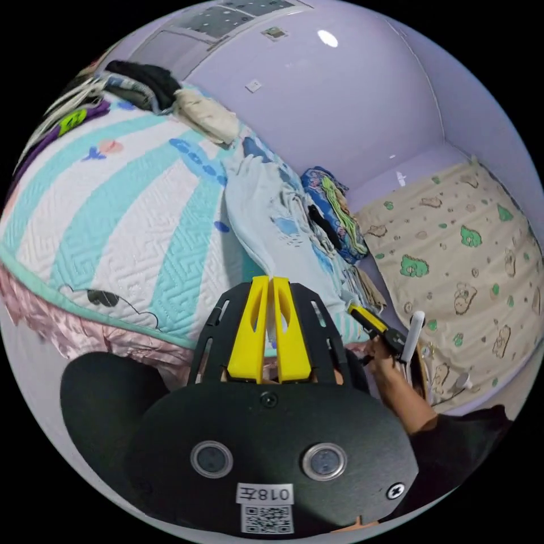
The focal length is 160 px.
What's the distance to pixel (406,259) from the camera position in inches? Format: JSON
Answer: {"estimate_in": 44.7}
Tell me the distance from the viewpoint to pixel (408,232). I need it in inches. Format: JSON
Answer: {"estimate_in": 46.1}
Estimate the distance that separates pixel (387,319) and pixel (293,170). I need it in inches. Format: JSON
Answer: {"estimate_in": 72.9}
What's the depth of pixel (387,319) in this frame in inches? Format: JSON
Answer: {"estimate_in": 46.0}
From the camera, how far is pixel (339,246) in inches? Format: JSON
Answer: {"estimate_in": 40.7}
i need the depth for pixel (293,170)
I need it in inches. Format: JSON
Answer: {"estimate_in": 63.5}
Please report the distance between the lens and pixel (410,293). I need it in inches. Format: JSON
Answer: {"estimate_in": 41.7}
